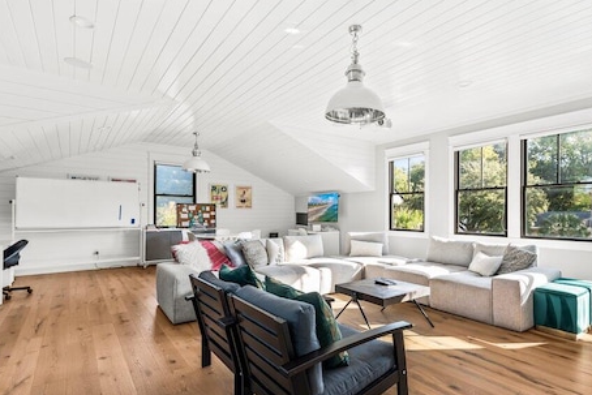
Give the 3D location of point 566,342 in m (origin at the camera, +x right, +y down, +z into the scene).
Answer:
(2.46, 1.31, 2.87)

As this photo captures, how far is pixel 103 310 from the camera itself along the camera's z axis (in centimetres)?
447

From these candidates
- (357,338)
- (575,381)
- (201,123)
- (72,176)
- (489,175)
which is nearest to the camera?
(357,338)

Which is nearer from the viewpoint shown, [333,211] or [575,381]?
[575,381]

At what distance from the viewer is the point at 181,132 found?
7074 millimetres

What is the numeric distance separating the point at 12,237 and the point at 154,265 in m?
2.32

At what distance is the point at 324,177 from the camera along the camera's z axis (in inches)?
292

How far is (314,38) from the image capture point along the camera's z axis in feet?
9.94

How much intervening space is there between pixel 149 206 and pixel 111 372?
19.0ft

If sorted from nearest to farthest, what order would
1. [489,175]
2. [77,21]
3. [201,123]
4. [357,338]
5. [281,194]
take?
[357,338], [77,21], [489,175], [201,123], [281,194]

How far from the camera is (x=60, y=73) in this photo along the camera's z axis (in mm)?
3603

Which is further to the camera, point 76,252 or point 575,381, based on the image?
point 76,252

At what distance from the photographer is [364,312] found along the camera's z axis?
404cm

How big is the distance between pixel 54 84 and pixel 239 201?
5600 millimetres

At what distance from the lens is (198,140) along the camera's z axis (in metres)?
7.73

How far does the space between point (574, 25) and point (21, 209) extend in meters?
8.10

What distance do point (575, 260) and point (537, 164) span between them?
1.35m

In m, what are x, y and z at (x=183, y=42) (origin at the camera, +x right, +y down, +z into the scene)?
(-0.89, -1.24, 3.17)

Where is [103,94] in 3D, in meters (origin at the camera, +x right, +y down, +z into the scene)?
(-1.89, -1.01, 3.98)

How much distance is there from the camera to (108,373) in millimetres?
2727

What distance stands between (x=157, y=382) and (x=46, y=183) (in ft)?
19.0

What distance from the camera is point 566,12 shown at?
2.44 meters

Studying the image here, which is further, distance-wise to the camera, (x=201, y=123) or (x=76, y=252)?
(x=76, y=252)
